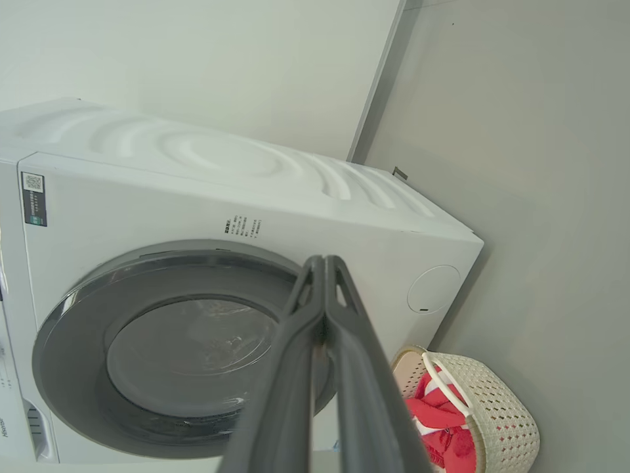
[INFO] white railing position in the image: Not in the image
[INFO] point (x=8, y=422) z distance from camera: 0.48 m
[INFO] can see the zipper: False
